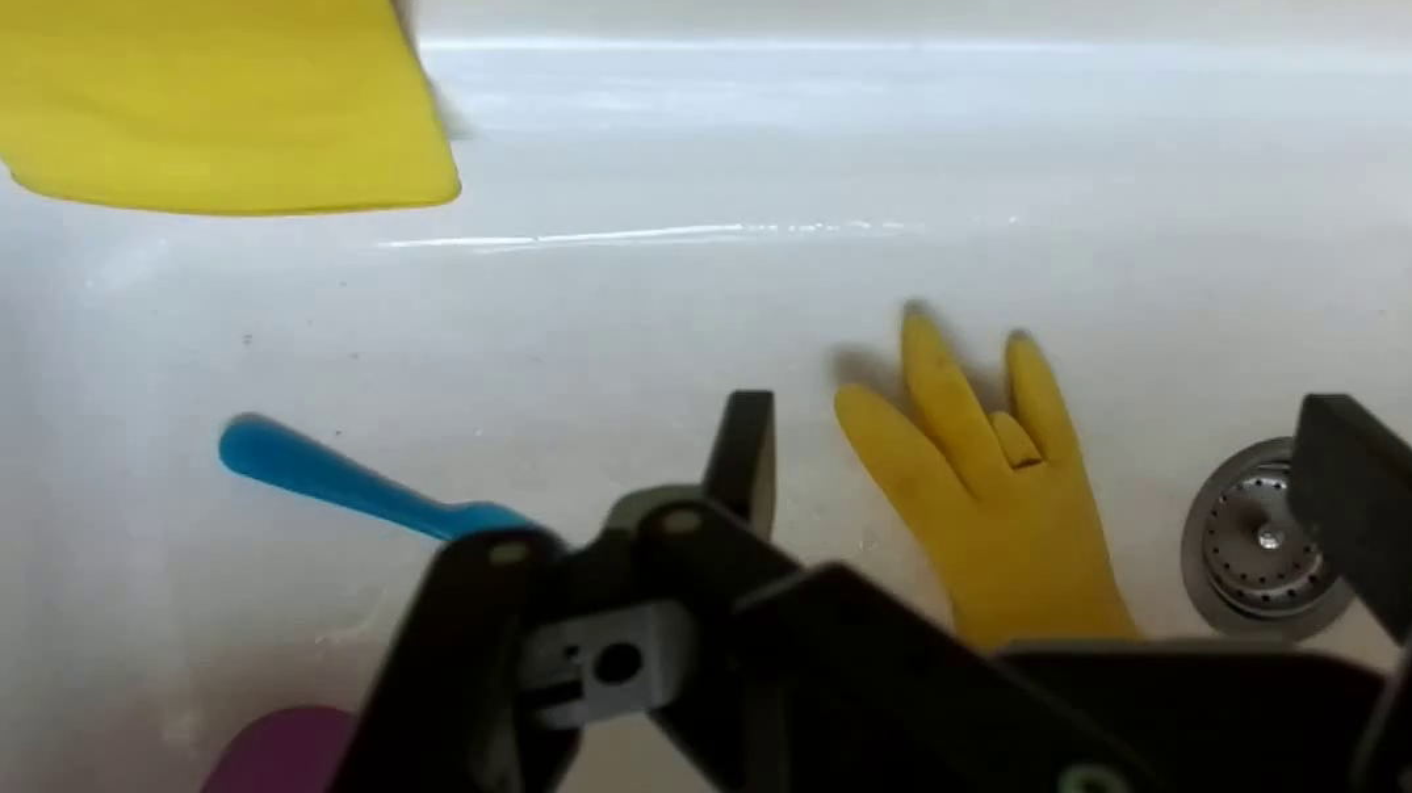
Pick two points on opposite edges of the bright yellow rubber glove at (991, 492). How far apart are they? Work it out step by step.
Physical size ≈ 9.0 cm
Edge pixels: (916, 535), (1078, 444)
Size in the image = √((1078 − 916)² + (535 − 444)²) = 186 px
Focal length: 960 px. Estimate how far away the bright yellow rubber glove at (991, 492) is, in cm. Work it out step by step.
Distance = focal length × physical size / size in the image = 960 × 9.0 / 186 = 46.5 cm
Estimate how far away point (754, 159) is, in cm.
41.8
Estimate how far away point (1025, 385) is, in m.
0.451
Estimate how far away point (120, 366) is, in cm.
38.9
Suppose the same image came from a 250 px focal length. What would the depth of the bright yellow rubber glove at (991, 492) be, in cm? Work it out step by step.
Distance = focal length × physical size / size in the image = 250 × 9.0 / 186 = 12.1 cm
